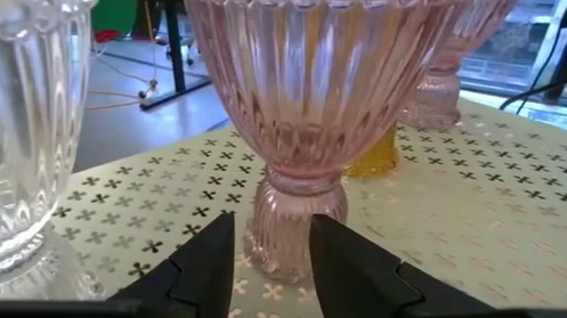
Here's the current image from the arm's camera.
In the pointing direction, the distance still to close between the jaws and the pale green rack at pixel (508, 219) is 3 centimetres.
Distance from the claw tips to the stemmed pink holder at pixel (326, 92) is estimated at 5 centimetres.
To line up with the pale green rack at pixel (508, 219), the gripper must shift right.
